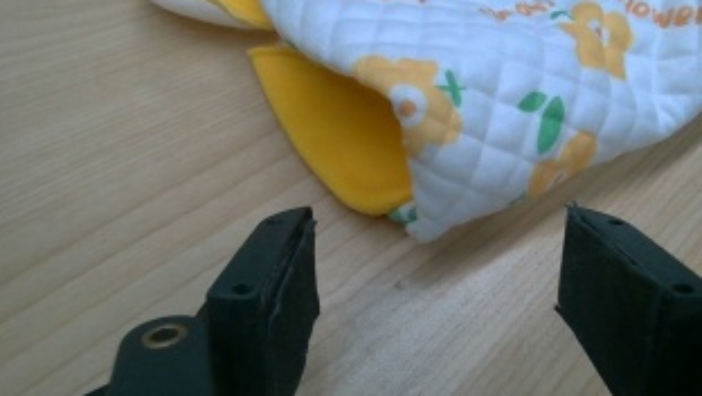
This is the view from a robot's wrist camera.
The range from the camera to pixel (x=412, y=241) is 0.140 meters.
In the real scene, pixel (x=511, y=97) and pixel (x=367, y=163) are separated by 0.045 meters, point to point.
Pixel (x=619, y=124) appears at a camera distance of 0.126 meters.
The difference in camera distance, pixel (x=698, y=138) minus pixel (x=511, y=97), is 0.042 meters.
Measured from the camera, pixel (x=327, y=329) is 0.127 meters away.
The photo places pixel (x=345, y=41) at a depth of 0.124 meters.
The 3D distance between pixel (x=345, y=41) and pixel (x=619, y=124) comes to 0.076 meters.
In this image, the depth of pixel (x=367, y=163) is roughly 0.142 meters.
